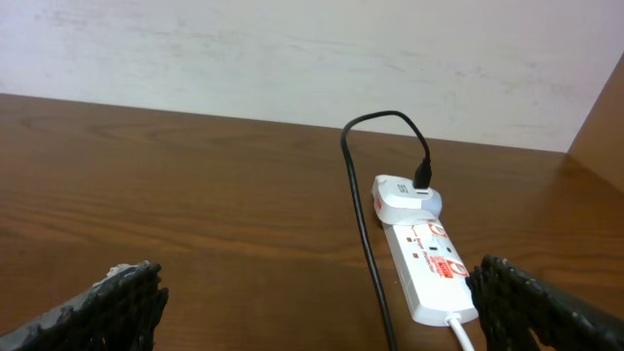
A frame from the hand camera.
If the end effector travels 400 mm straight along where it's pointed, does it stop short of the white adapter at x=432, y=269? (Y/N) N
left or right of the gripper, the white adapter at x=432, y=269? right
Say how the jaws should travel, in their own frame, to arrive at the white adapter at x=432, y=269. right by 116 mm, down by 136 mm, forward by 163 mm
